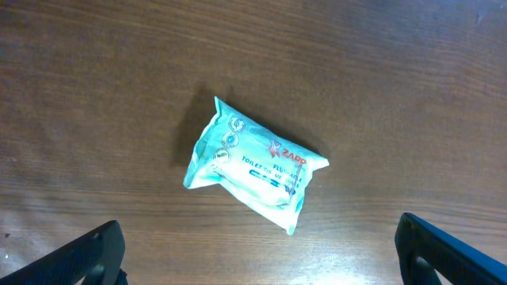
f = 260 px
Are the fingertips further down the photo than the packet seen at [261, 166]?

yes

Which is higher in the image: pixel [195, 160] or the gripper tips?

pixel [195, 160]

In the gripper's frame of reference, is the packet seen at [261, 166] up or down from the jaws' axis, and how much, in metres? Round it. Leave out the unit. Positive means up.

-0.04

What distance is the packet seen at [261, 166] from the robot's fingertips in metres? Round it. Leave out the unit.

0.13

